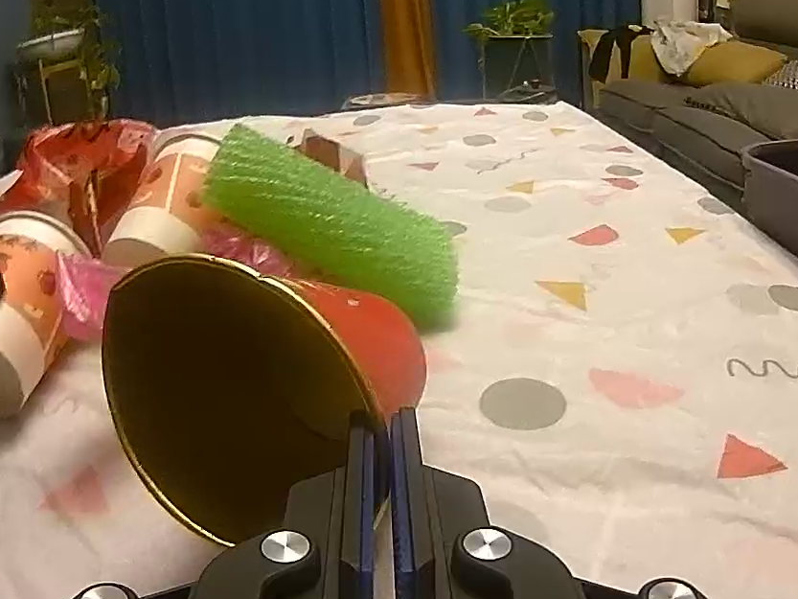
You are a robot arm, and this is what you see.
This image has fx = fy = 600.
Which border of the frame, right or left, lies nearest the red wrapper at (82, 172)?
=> left
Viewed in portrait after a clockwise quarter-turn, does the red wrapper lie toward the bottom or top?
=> top
